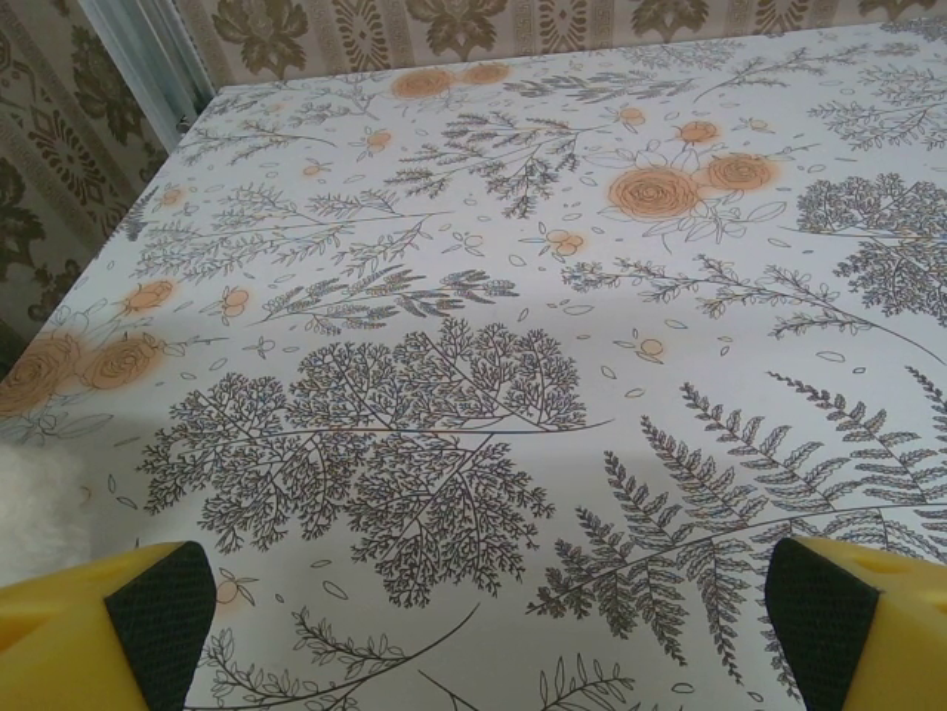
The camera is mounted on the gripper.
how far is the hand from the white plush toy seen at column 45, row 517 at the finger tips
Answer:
I estimate 0.114 meters.
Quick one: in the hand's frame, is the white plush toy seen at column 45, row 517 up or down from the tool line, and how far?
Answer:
You'd move 0.023 meters down.
